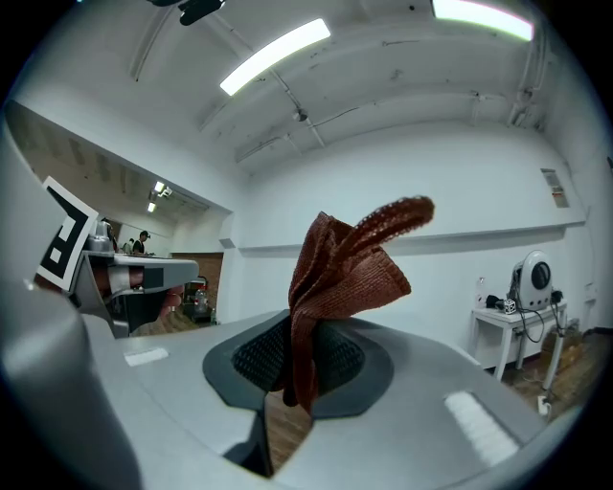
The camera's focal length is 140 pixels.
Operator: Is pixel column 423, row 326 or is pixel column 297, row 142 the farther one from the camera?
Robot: pixel column 297, row 142
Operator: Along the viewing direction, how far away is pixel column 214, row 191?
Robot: 2.01 meters
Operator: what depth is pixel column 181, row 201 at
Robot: 3.71 meters
